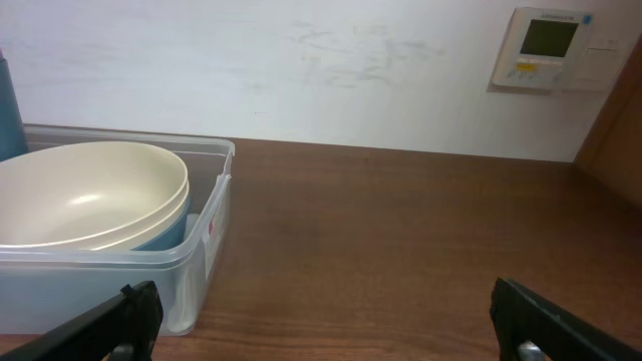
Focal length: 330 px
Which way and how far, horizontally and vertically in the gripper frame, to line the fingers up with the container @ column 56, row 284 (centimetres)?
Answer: left: 17.3; down: 8.0
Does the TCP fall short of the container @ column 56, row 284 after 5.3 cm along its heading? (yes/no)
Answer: yes
